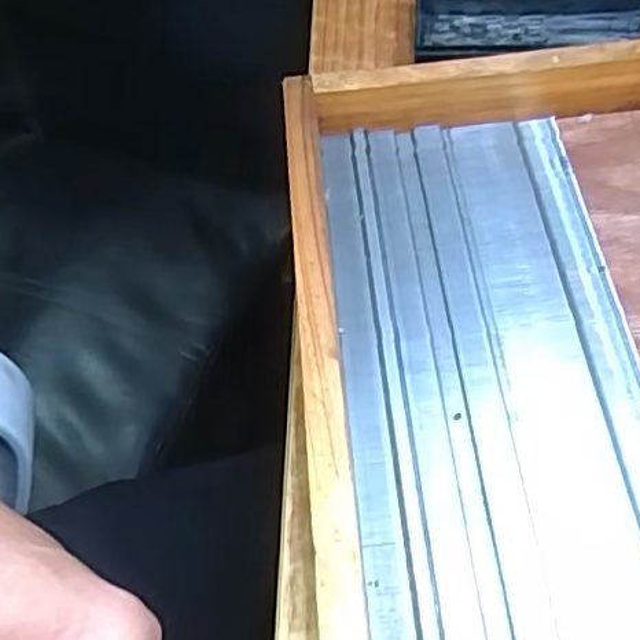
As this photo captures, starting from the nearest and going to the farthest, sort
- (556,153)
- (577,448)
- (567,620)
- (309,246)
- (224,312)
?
(567,620) < (577,448) < (309,246) < (556,153) < (224,312)

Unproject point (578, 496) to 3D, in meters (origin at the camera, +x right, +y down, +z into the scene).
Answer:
(0.082, 0.055, 0.238)

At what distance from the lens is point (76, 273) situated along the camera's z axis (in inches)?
30.79

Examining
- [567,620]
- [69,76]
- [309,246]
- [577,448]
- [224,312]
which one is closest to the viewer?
[567,620]

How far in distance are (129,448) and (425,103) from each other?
18.34 inches

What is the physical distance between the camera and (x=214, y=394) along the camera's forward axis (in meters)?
0.711

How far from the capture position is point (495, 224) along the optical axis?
304 millimetres

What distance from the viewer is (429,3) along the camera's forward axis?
1.264ft

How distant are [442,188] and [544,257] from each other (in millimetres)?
53

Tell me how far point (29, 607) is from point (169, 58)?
0.779 m

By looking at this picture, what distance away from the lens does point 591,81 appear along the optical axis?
321 mm

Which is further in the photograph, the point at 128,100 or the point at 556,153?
the point at 128,100

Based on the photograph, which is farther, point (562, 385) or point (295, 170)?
point (295, 170)

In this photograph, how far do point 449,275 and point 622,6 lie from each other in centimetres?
19.3

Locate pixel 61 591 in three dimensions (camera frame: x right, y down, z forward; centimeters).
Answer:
(-7.2, 7.6, 21.9)

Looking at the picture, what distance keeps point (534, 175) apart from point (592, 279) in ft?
0.188

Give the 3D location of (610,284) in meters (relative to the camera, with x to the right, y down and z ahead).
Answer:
(0.109, -0.013, 0.284)

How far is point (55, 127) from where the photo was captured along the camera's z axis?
1060mm

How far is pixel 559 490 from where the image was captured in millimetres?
240

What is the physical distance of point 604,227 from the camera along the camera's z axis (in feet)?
0.984

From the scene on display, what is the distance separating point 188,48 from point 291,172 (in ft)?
2.078

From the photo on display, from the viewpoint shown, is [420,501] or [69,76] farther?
[69,76]

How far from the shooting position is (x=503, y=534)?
0.235 meters
